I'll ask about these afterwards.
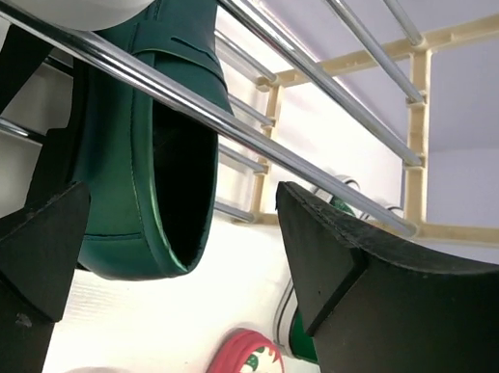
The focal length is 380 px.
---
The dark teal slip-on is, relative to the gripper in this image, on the left.
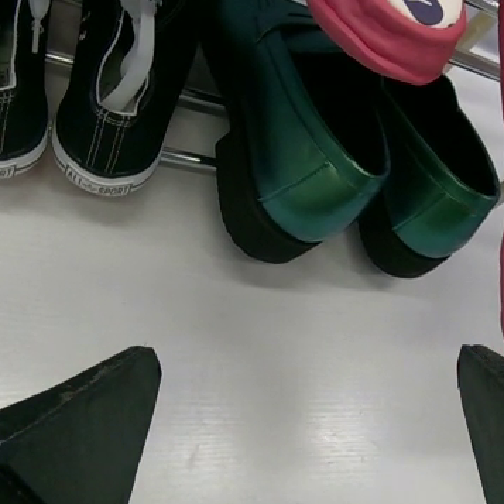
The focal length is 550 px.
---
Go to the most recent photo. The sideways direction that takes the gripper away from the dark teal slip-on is left.
